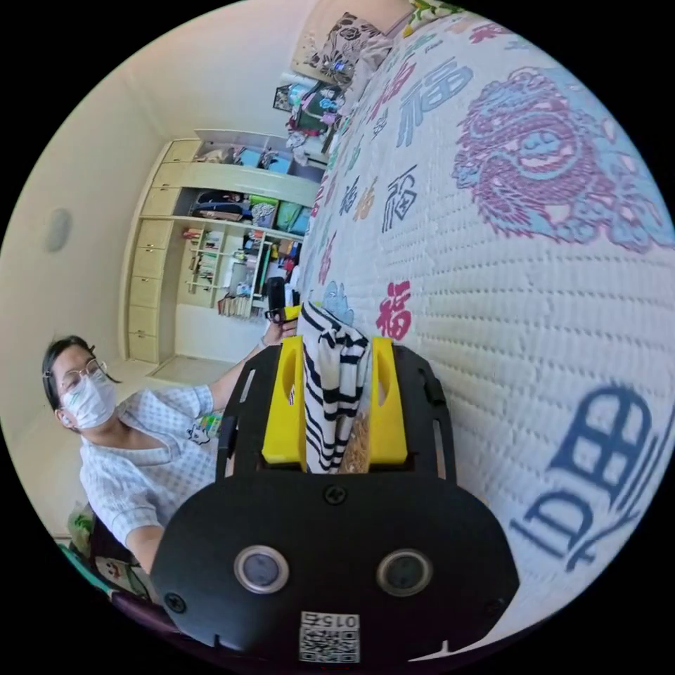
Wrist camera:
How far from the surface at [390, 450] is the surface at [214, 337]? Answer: 3.4 m
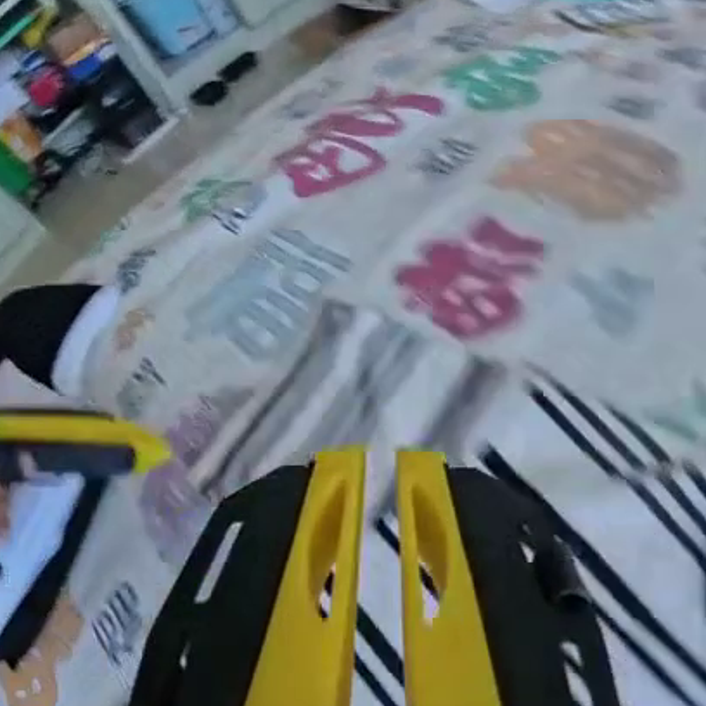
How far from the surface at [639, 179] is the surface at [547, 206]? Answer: 0.1 m
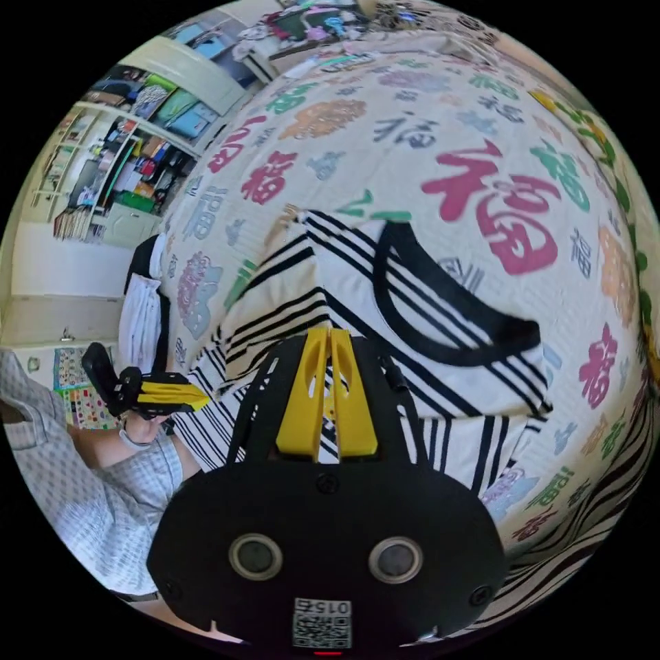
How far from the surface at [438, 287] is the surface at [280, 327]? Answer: 0.2 m
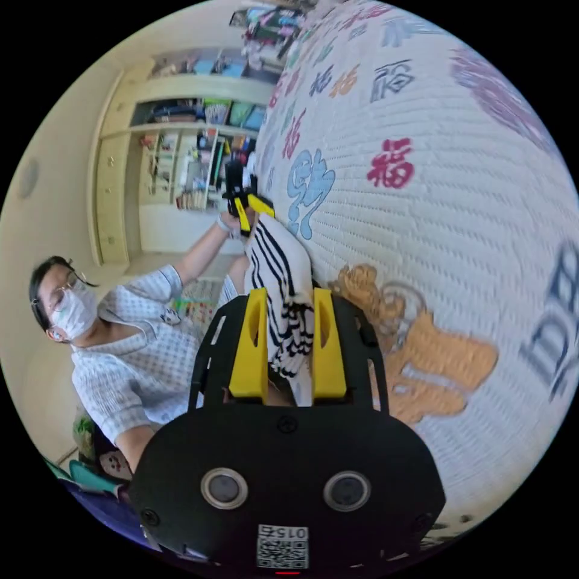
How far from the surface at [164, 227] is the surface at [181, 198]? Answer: 0.7 m
